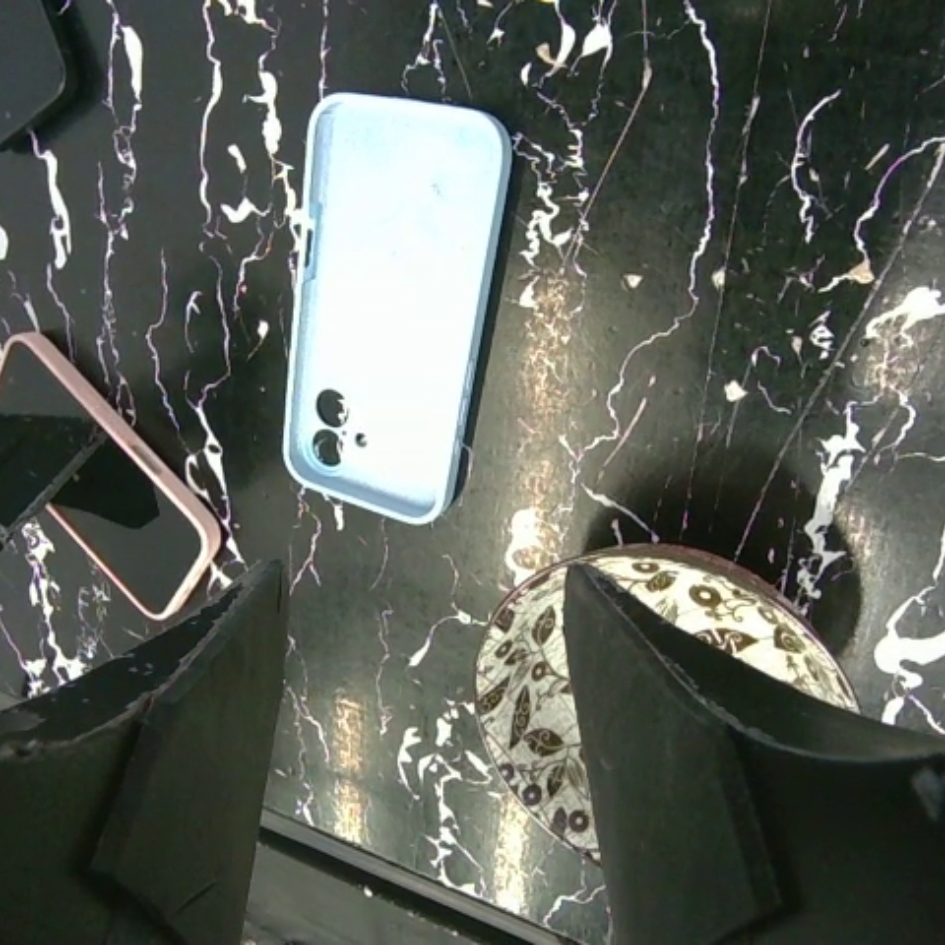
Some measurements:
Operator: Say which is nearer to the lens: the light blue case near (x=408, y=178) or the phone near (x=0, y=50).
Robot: The light blue case is nearer.
